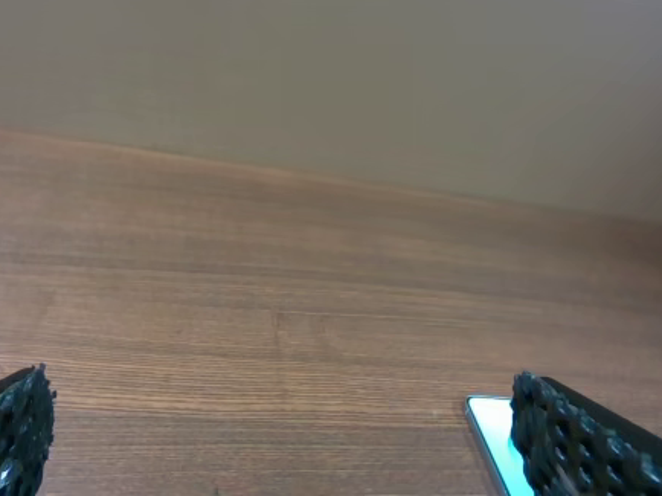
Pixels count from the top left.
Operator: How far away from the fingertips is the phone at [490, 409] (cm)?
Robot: About 29.1 cm straight-line.
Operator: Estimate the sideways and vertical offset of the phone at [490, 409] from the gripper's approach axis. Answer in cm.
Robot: Go 13.5 cm right and 19.0 cm down.
